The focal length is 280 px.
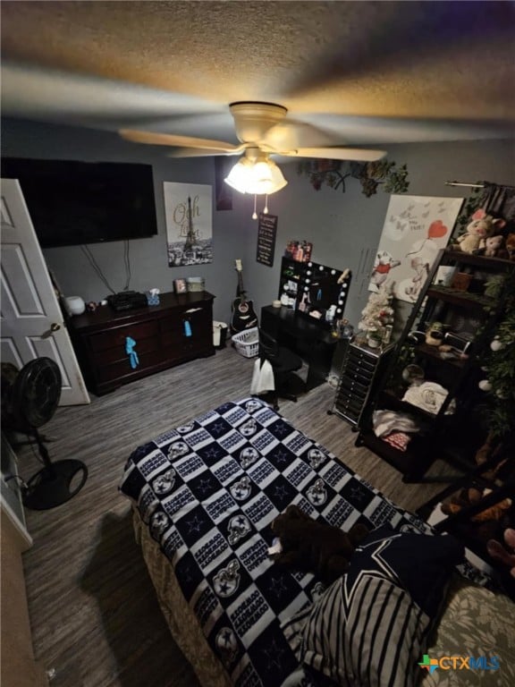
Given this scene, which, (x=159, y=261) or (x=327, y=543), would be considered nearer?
(x=327, y=543)

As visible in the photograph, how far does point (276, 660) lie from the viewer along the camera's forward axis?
1.00 m

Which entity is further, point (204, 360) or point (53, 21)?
point (204, 360)

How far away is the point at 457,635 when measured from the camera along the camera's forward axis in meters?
0.85

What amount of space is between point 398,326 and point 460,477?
132 cm

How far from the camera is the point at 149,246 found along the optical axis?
3.09 metres

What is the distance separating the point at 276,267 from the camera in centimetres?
357

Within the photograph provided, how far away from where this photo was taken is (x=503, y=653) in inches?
31.8

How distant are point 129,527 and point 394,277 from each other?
280 cm

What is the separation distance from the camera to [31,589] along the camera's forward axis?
1.53 meters

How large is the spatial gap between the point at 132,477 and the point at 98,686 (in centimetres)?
85

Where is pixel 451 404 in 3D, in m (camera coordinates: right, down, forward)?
(1.43, 0.45, 2.06)

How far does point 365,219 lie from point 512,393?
70.3 inches

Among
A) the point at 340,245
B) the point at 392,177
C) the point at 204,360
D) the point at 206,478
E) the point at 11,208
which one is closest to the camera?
the point at 206,478

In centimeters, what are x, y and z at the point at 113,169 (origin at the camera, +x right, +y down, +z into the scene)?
(-131, -158, 254)

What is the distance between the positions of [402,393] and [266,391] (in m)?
1.26

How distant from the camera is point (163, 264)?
3264 mm

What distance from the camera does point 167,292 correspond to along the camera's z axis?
3.41m

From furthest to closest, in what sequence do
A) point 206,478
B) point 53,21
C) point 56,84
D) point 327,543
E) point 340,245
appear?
point 340,245 → point 206,478 → point 327,543 → point 56,84 → point 53,21

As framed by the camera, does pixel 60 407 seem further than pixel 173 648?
Yes

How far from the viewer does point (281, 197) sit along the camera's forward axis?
10.6 feet

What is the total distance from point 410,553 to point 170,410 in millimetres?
2270

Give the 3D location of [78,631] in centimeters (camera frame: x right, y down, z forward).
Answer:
(-90, 145, 141)
